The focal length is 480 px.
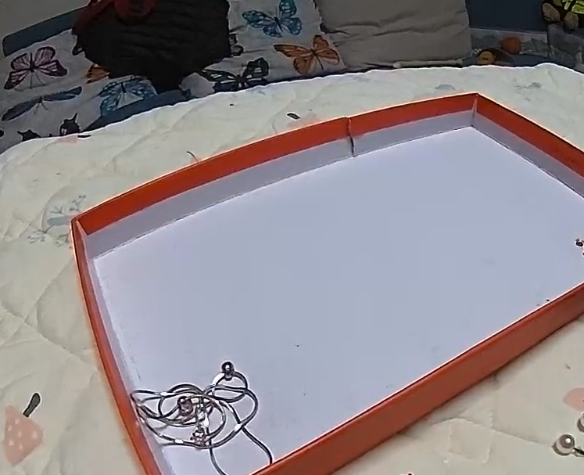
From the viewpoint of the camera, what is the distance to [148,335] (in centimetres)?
21.6

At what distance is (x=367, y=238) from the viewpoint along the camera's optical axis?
254mm

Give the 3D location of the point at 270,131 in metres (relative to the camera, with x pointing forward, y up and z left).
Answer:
(0.376, 0.085, 0.019)

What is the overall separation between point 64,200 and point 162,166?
75 mm

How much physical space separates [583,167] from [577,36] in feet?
6.15

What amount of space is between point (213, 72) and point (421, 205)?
1.34 m

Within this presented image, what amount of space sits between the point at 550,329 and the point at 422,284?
6.5cm

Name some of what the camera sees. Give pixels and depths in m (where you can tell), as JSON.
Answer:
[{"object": "orange tray", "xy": [395, 409], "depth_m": 0.148}, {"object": "tangled silver chain", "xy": [199, 413]}]

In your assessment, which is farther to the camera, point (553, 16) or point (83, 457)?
point (553, 16)

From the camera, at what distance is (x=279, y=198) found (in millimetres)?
292

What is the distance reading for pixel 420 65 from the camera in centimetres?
167.3

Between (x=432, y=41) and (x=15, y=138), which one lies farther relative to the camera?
(x=432, y=41)

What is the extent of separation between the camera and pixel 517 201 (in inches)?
10.89

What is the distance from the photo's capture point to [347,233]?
10.21 inches

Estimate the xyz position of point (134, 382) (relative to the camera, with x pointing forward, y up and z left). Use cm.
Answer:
(19.6, -5.8, 7.1)

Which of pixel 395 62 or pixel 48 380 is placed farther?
pixel 395 62

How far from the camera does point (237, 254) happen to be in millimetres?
254

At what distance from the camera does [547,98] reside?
453mm
